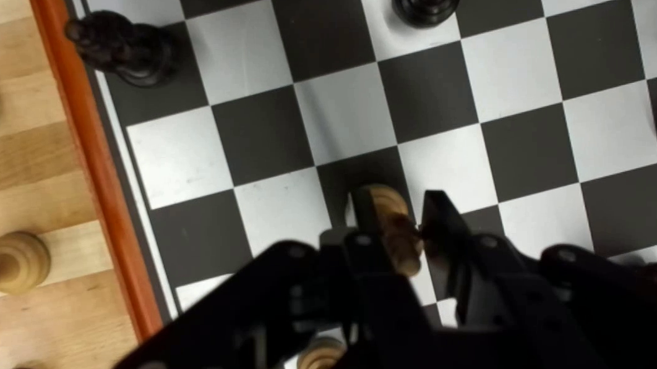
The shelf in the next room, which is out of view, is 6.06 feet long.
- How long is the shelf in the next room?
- 6.06 feet
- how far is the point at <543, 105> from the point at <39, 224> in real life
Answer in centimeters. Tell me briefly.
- They're about 25.7 centimeters apart.
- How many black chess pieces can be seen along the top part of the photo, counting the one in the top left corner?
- There are two black chess pieces there.
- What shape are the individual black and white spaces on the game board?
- They are square.
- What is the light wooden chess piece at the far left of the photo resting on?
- It is resting on the wooden surface next to the board.
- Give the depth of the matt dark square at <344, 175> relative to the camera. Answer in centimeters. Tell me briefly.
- It's 21.5 centimeters away.
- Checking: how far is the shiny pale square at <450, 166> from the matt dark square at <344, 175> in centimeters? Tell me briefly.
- Around 5.0 centimeters.
